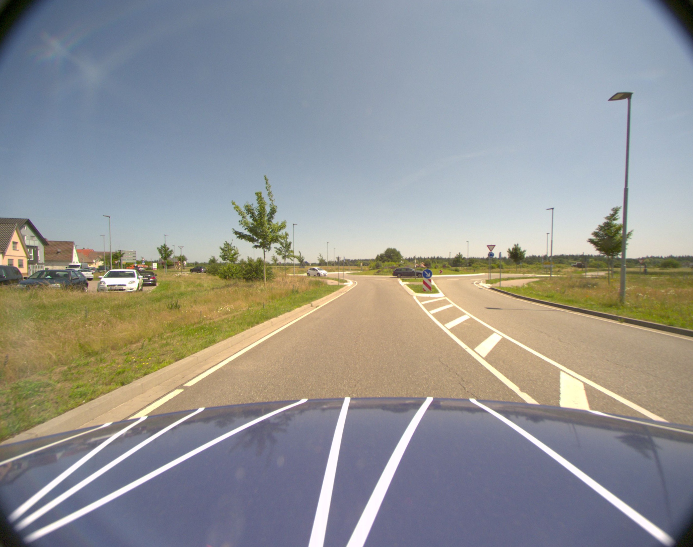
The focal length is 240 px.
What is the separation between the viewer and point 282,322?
7.90 metres

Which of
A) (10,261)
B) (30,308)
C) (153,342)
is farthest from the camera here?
(10,261)

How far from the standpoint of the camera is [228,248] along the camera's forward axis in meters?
40.0

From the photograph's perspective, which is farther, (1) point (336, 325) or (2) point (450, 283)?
(2) point (450, 283)

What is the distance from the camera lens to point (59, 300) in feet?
31.7

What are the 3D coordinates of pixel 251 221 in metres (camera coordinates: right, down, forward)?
(-6.07, -3.50, 15.42)

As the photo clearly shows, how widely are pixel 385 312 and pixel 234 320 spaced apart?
549cm

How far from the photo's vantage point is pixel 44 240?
51346 millimetres

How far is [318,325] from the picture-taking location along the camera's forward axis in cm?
761

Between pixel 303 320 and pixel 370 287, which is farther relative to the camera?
pixel 370 287

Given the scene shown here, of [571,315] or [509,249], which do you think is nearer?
[571,315]

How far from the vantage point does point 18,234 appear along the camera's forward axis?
3760cm

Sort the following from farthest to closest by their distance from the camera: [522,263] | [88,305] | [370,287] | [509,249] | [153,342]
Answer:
[522,263], [509,249], [370,287], [88,305], [153,342]

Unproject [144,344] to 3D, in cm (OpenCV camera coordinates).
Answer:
(-432, 145, 517)

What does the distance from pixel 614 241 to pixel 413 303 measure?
15.3 meters

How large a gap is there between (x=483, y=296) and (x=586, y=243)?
30.3ft

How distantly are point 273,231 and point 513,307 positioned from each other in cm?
1419

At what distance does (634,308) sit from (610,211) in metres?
11.8

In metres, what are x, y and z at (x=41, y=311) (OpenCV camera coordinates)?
(-10.47, 1.20, 8.30)

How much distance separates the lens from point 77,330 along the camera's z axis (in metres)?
5.58

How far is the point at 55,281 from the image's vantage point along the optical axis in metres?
12.3

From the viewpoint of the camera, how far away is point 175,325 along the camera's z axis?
6.41 m

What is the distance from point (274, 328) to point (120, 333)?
345 centimetres
